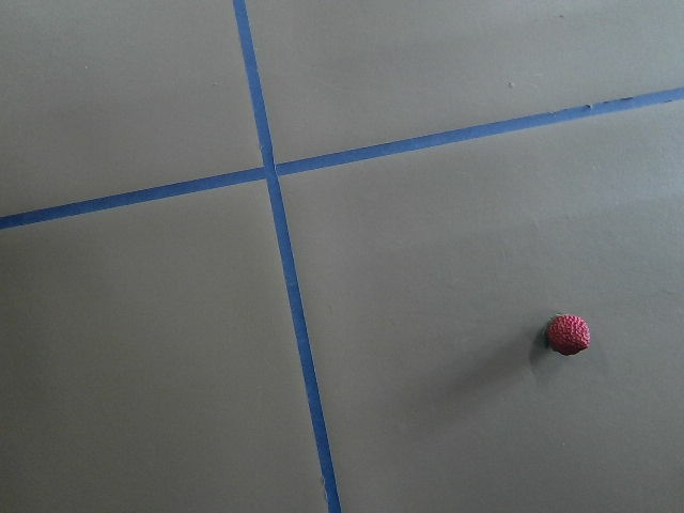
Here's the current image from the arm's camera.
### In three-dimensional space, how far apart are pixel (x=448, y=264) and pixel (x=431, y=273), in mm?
15 mm

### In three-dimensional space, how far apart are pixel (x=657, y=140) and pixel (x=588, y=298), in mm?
141 mm

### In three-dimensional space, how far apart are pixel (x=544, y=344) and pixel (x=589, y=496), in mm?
125 mm

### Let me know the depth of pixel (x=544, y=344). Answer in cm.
39.6 cm

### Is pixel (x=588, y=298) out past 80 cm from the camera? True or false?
false

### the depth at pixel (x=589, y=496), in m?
0.392 m

